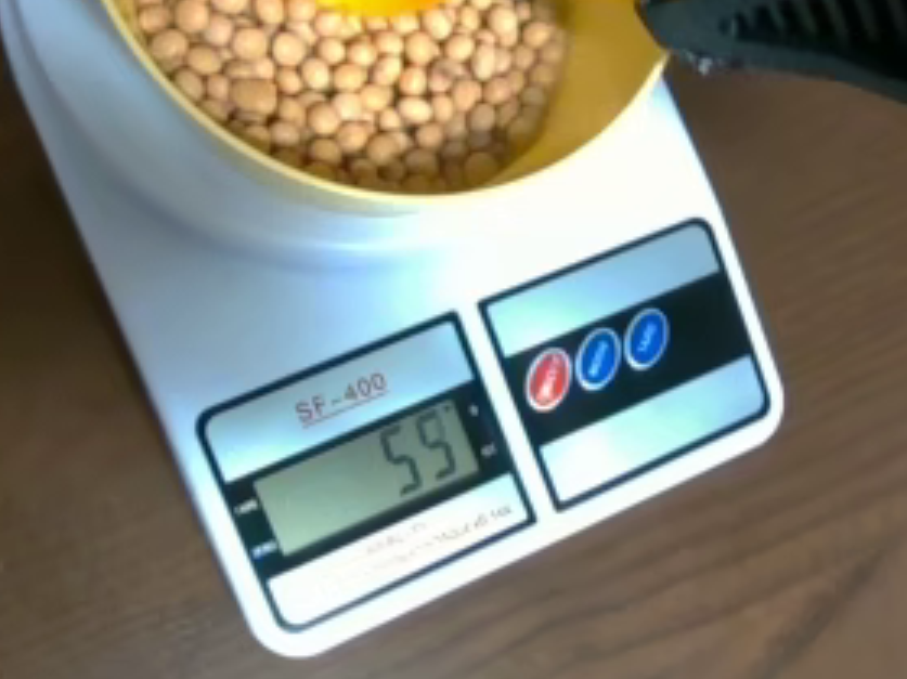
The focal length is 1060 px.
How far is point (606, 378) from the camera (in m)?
0.27
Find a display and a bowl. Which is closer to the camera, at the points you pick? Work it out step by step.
Display: pixel (394, 462), depth ≈ 25.0 cm
Bowl: pixel (619, 63), depth ≈ 22.0 cm
Comparison: 22.0 < 25.0
Closer to the camera: bowl
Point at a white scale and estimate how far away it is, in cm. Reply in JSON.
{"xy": [443, 378], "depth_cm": 25.3}
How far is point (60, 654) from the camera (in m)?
0.25
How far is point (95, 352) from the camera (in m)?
0.26
